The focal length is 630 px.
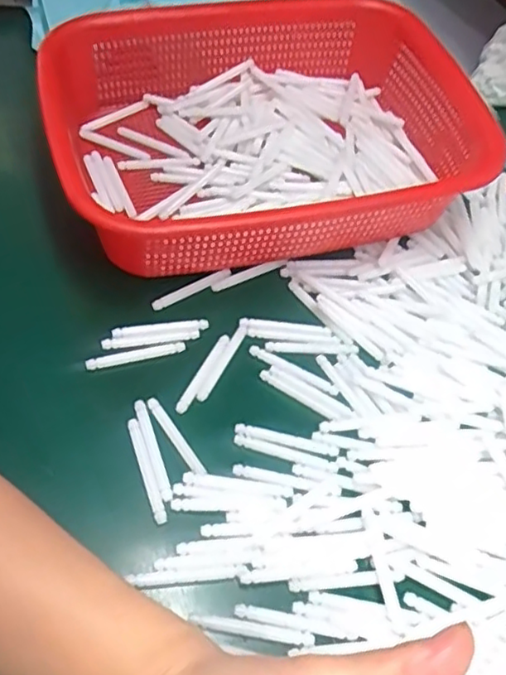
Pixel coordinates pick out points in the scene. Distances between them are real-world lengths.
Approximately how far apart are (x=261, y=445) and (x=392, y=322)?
4.80 inches

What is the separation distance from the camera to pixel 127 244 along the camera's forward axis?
13.99 inches

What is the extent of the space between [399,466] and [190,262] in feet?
0.569

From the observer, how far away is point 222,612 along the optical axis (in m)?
0.302

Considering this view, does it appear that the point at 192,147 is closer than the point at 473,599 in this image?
No

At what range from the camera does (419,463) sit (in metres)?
0.352

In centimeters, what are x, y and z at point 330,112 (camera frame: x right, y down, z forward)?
(6.1, -17.9, 49.4)

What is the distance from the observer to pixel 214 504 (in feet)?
1.081

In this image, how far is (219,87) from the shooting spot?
478mm

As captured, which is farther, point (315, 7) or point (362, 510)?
point (315, 7)

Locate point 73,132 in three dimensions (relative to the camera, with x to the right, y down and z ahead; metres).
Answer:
(-0.129, -0.147, 0.441)

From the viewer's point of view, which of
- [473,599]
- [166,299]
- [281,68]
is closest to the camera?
[473,599]

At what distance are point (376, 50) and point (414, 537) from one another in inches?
14.27

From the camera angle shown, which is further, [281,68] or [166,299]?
[281,68]

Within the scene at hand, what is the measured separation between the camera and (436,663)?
0.693 ft

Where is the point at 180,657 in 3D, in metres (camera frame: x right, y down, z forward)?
(-0.028, 0.121, 0.243)

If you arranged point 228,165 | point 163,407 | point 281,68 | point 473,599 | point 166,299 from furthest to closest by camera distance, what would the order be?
point 281,68 > point 228,165 > point 166,299 > point 163,407 > point 473,599

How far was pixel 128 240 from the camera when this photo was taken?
1.151ft

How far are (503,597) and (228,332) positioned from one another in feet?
0.665

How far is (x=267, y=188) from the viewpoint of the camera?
1.439 feet

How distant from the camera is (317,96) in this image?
496mm

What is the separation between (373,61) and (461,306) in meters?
0.216

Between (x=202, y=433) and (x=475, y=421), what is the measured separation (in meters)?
0.159
